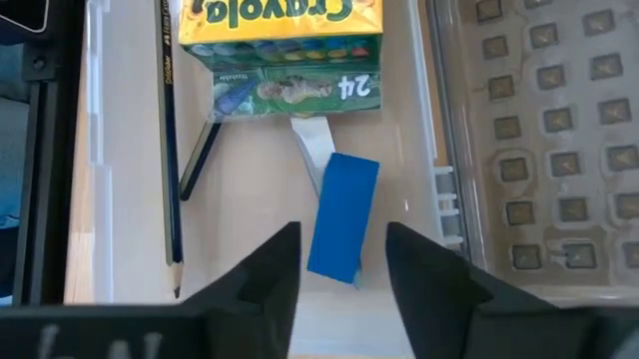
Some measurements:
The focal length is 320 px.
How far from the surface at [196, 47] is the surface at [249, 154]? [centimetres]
5.6 centimetres
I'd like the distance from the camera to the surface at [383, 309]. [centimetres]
13.8 centimetres
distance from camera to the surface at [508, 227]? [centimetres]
12.5 centimetres
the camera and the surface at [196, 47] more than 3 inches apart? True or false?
True
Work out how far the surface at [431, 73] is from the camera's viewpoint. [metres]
0.135 metres
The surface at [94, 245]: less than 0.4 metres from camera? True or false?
True
